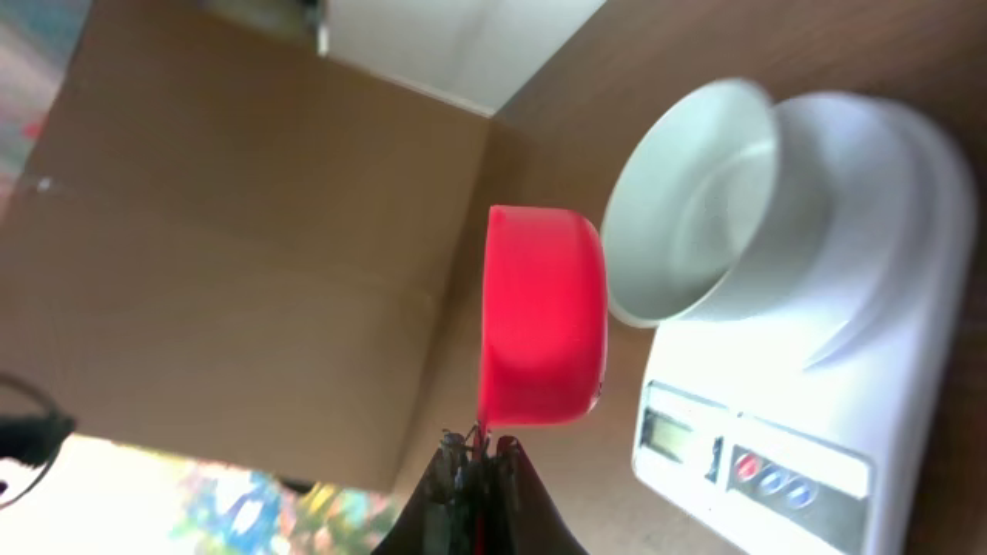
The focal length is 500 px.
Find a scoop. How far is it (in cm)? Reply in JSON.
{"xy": [543, 349], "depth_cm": 9.3}
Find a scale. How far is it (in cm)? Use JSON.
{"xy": [790, 392], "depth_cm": 22.4}
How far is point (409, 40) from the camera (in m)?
0.876
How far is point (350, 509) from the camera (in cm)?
229.1
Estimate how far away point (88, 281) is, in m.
0.867
